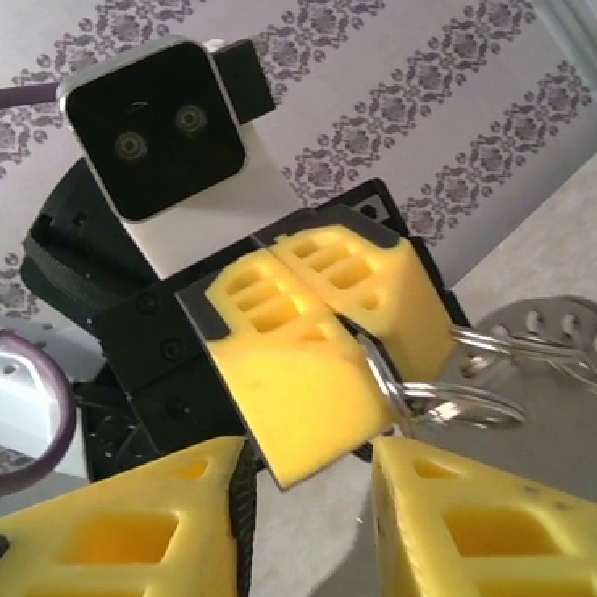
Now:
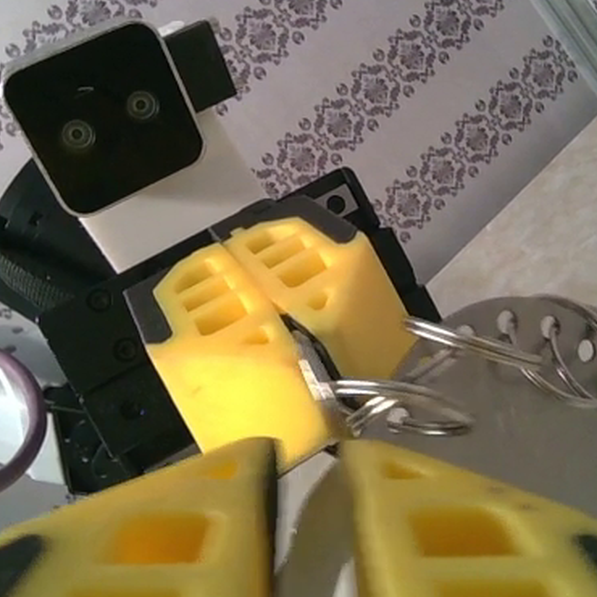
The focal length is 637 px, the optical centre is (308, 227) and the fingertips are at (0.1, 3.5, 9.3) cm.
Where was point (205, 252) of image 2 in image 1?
[252, 257]
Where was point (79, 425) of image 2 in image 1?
[105, 421]
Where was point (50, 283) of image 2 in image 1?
[90, 280]
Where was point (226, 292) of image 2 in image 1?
[278, 294]
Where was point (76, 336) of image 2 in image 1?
[125, 336]
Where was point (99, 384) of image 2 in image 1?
[147, 383]
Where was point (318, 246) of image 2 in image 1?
[363, 251]
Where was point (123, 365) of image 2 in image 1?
[169, 364]
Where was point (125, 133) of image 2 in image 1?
[173, 144]
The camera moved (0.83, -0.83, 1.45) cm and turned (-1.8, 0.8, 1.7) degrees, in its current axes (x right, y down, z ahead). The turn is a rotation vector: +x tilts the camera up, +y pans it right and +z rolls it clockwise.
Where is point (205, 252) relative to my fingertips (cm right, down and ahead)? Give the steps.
In image 1: (252, 257)
Lens distortion: small
Without the rotation = (252, 257) rotated by (1.8, -0.8, -1.7) degrees = (244, 239)
Parallax in x = 244 - 205 = 39 px
Pixels from centre = 244 - 308 = -64 px
Depth = (focal length * move right - pixels from centre * move ahead) / parallax = (637 * 0.83 - (-64) * 1.45) / 39 = (528.71 - (-92.8)) / 39 = 621.51 / 39 = 15.9 cm
Right of the camera = (x - centre x) * depth / focal length = (205 - 308) * 15.9 / 637 = -2.6 cm
Down from the camera = (y - centre y) * depth / focal length = (252 - 227) * 15.9 / 637 = 0.6 cm
From the fingertips = (right, down, depth) - fingertips = (-2.6, 0.6, 15.9) - (0.1, 3.5, 9.3) = (-2.7, -2.9, 6.6) cm
Between the fingers? no
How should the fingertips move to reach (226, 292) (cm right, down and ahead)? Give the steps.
In image 1: (278, 294)
Lens distortion: small
Without the rotation = (278, 294) rotated by (1.8, -0.8, -1.7) degrees = (271, 275)
Parallax in x = 271 - 226 = 45 px
Pixels from centre = 271 - 308 = -37 px
Depth = (focal length * move right - pixels from centre * move ahead) / parallax = (637 * 0.83 - (-37) * 1.45) / 45 = (528.71 - (-53.65)) / 45 = 582.36 / 45 = 12.9 cm
Right of the camera = (x - centre x) * depth / focal length = (226 - 308) * 12.9 / 637 = -1.7 cm
Down from the camera = (y - centre y) * depth / focal length = (292 - 227) * 12.9 / 637 = 1.3 cm
From the fingertips = (right, down, depth) - fingertips = (-1.7, 1.3, 12.9) - (0.1, 3.5, 9.3) = (-1.8, -2.2, 3.6) cm
Between the fingers? no
